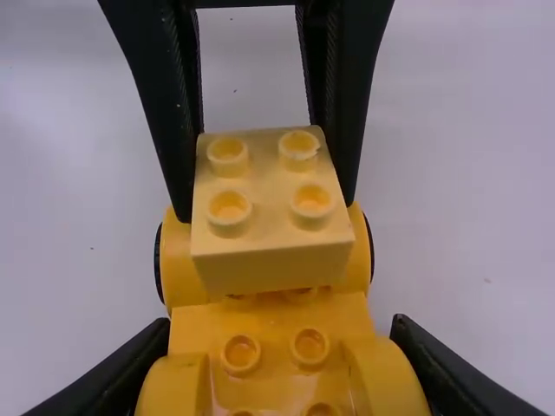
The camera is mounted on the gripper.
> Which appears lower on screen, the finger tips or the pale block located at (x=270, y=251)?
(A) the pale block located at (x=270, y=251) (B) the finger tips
(B)
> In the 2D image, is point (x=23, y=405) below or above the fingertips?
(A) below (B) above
(A)
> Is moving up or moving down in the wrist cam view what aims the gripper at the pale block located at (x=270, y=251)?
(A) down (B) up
(B)
